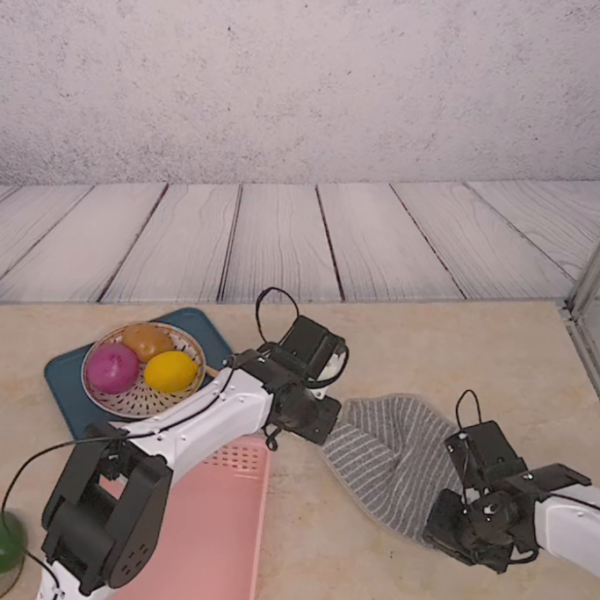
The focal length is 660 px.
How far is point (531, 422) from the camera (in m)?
1.067
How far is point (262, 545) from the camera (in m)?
0.847
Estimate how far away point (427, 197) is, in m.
1.099
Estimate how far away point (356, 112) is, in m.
0.990
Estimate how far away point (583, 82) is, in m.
0.952
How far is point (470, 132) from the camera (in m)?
1.014
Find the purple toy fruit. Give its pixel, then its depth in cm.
(111, 367), 105.7 cm
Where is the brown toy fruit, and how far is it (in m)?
(148, 340), 1.115 m
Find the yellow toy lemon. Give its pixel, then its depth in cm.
(173, 371), 108.0 cm
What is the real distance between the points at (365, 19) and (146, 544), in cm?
73.3
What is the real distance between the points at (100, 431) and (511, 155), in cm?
81.5
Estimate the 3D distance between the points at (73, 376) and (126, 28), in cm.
53.4
